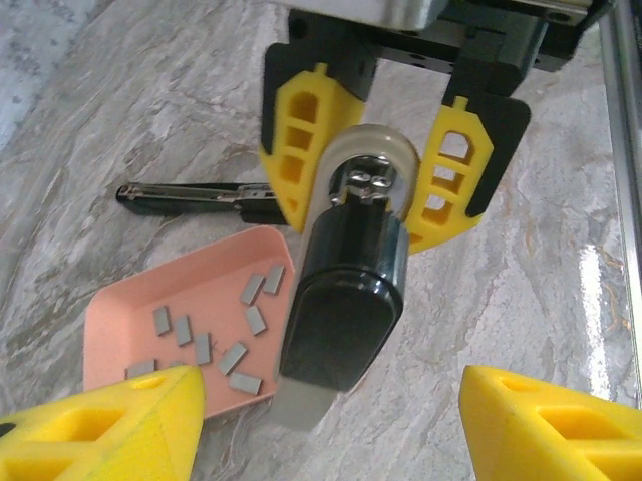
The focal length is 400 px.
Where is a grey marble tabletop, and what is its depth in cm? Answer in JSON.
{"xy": [523, 301], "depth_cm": 29.4}
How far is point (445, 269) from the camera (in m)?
0.318
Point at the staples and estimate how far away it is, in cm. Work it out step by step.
Pixel: (255, 320)
Edges: (250, 306), (260, 333)
Size in the image = √((260 - 250)² + (333 - 306)²) = 29 px
True size ≈ 2.5 cm
Distance = focal length × true size / size in the image = 400 × 2.5 / 29 = 34.5 cm
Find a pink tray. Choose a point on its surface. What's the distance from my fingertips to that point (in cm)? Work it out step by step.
Where the fingertips would meet: pixel (331, 389), depth ≈ 9.3 cm
Pink tray: pixel (120, 311), depth ≈ 35.6 cm
Ahead = object depth - fingertip depth = 35.6 - 9.3 = 26.3 cm
Right of the fingertips ≈ -18.8 cm
Down from the fingertips ≈ 2.9 cm
Distance = √(ahead² + right² + down²) = √(26.3² + (-18.8)² + 2.9²) = 32.5 cm
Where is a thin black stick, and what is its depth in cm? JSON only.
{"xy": [186, 195], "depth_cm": 38.3}
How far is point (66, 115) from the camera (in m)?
0.530
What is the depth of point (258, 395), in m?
0.307
